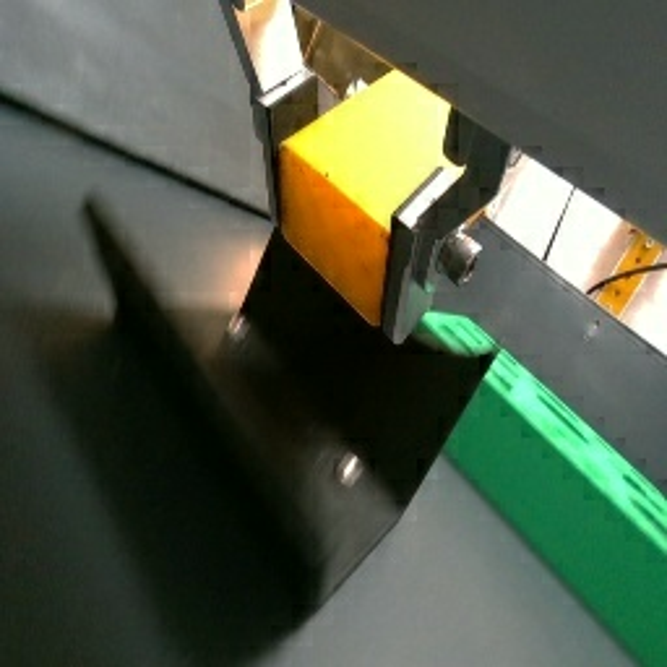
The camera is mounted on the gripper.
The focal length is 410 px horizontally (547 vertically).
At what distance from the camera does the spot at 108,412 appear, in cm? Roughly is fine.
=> About 13 cm
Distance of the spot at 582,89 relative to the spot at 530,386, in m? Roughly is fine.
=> About 0.35 m
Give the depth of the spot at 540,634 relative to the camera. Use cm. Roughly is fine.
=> About 19 cm
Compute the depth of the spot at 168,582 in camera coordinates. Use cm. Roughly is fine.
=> About 10 cm
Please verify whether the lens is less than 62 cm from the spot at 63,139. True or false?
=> True
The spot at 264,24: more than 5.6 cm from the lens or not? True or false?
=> True
